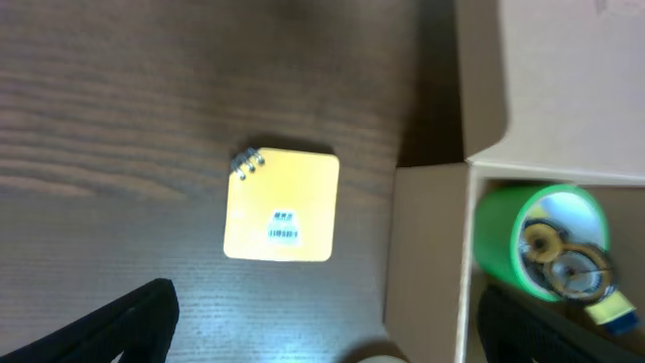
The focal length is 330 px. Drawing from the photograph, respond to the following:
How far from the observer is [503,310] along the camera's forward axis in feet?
0.271

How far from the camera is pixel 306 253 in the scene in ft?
0.804

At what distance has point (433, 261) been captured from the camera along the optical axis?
0.205 metres

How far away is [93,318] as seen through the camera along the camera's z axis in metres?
0.068

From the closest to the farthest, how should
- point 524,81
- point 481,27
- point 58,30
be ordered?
point 481,27 → point 524,81 → point 58,30

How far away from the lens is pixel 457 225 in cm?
18.4

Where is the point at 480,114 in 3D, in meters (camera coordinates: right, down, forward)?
(0.080, -0.035, 0.168)

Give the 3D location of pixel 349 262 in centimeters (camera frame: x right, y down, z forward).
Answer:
(1.9, 6.6, 26.6)

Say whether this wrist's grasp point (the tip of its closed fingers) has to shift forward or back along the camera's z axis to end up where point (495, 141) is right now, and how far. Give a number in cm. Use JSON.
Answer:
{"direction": "forward", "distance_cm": 5.9}

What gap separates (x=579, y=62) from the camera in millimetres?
210

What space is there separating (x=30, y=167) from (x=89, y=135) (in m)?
0.041

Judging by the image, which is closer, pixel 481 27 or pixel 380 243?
pixel 481 27

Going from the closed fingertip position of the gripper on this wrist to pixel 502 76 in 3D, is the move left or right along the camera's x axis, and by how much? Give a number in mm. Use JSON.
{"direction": "right", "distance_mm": 83}

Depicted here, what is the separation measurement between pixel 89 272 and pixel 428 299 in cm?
23.1

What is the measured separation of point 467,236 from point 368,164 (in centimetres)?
11.0

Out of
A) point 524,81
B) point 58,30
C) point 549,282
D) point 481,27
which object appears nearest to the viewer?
point 481,27

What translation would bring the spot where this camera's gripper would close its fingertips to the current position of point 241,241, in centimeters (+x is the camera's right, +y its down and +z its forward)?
(-5.9, 0.9, 13.9)

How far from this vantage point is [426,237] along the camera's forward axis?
0.708 ft

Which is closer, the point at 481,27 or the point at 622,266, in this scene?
the point at 481,27

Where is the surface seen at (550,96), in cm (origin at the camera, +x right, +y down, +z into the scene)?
(13.8, -5.3, 19.9)

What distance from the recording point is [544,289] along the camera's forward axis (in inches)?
9.54

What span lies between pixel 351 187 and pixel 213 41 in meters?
0.151

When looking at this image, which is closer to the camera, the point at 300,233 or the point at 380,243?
the point at 300,233

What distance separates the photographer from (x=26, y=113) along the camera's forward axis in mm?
215

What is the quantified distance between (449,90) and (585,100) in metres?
0.100

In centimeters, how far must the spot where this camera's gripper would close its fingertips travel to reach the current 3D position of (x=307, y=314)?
18.0

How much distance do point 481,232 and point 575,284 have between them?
7.2cm
